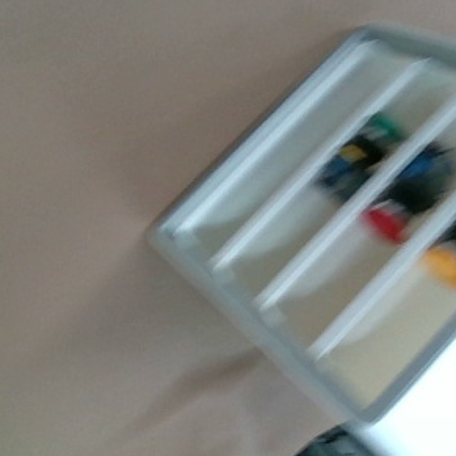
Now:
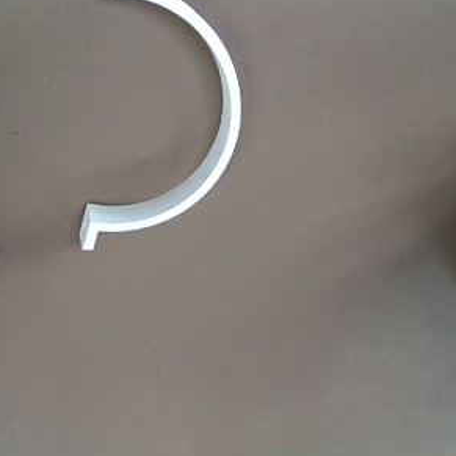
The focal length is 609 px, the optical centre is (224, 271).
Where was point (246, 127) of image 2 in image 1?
out of view
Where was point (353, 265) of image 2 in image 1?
[6, 188]
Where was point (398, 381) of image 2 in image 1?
[80, 321]
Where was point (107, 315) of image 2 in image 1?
out of view
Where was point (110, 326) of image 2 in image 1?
out of view
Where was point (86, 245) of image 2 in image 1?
out of view
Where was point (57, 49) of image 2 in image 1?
out of view
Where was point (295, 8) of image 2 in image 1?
out of view
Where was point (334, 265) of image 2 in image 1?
out of view
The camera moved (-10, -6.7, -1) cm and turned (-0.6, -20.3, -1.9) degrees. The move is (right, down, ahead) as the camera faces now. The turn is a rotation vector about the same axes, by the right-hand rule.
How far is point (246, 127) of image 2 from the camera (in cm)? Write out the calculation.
In image 1: out of view, so can't triangulate
Depth ≈ 42.1 cm
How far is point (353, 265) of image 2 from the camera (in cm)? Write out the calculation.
In image 1: (6, 188)
Lens distortion: small
Corrected for the turn = (6, 188) rotated by (0.6, 20.3, 1.9) degrees = (233, 183)
Parallax in x = 233 − 353 = -120 px
Pixels from centre = 233 − 224 = 9 px
Depth = (focal length × move right − pixels from centre × move ahead) ÷ parallax = (609 × (-10) − 9 × (-1)) ÷ (-120) = (-6090 − (-9)) ÷ (-120) = -6081 ÷ (-120) = 50.7 cm
